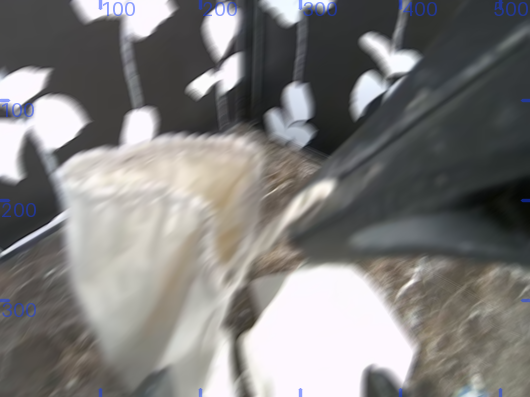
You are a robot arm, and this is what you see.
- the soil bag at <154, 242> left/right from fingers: 2.4 inches left
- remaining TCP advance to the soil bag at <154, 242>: 3.3 inches
